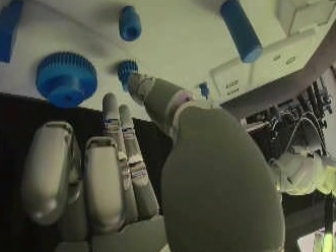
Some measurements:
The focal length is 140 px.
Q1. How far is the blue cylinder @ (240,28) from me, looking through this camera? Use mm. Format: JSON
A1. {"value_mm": 72}

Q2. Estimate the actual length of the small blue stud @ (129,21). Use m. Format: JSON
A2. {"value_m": 0.018}

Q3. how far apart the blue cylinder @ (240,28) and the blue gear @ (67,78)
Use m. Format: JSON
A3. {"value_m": 0.140}

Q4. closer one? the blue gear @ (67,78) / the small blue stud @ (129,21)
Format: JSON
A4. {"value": "small blue stud"}

